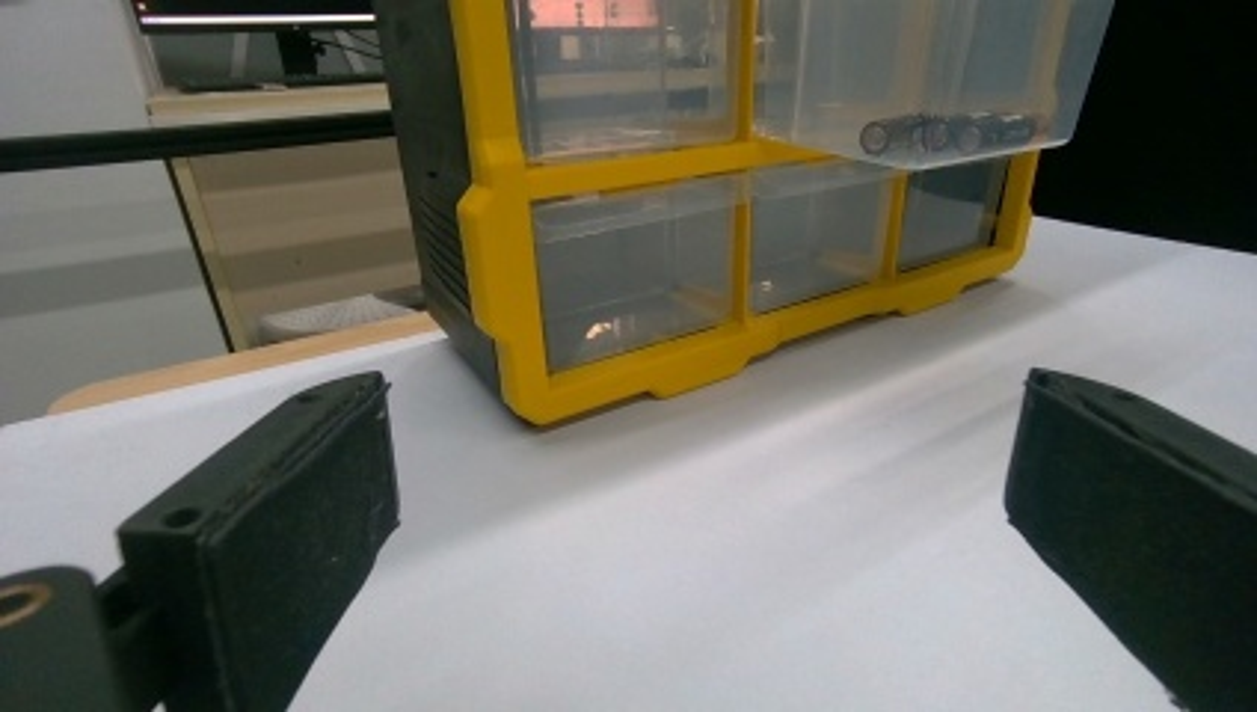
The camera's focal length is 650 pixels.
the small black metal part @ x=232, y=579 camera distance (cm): 6.9
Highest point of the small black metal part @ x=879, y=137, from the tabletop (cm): 13.5
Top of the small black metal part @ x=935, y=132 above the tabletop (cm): 13.3
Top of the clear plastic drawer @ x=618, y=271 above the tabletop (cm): 10.3
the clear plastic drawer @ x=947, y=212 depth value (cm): 42.5
